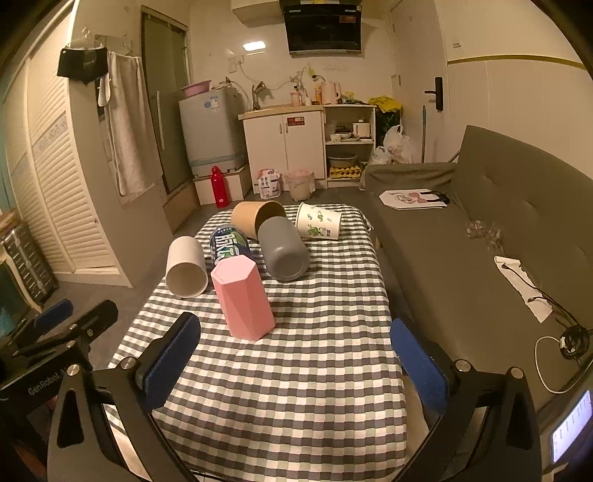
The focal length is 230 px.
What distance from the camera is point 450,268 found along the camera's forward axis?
623 millimetres

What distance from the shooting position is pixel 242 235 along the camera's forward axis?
0.396 metres

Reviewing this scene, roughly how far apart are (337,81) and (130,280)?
8.114 ft

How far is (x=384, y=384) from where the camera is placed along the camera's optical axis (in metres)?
0.199

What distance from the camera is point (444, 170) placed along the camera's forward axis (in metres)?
1.042

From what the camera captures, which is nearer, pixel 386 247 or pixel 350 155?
pixel 386 247

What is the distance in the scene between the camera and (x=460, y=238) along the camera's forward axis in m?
0.740

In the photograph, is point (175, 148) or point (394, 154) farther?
point (394, 154)

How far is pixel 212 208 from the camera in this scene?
6.579ft

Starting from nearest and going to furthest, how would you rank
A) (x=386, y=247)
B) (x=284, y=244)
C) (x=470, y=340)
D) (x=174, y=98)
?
(x=284, y=244) → (x=470, y=340) → (x=386, y=247) → (x=174, y=98)

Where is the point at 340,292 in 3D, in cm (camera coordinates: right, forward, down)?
(6.4, 32.8, 6.4)

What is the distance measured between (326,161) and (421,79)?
119.3cm

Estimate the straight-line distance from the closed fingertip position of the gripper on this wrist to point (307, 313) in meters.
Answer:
0.184

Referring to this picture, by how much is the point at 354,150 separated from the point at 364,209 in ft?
2.531

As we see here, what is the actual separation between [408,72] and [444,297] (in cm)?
200.6

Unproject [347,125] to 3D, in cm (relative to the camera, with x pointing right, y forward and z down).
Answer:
(50.4, 197.1, -120.3)

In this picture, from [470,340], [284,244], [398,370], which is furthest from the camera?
[470,340]

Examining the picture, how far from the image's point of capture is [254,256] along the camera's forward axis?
1.391ft

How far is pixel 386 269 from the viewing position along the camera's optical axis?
1.102 metres

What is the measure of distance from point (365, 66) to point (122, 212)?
8.129ft

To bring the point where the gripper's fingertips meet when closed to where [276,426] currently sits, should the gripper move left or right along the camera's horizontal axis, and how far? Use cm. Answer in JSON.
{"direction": "left", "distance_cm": 2.1}

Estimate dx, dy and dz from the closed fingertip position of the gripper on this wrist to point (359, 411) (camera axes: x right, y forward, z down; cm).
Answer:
(6.2, 5.1, 12.7)

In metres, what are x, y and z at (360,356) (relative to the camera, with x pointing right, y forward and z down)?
(0.073, 0.234, 0.124)

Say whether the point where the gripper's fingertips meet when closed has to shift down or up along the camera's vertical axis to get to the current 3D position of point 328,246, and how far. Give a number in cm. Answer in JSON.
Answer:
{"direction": "up", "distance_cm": 4.0}

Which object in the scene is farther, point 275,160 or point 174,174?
point 275,160

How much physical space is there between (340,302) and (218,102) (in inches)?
76.95

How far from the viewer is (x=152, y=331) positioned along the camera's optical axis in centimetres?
28.3
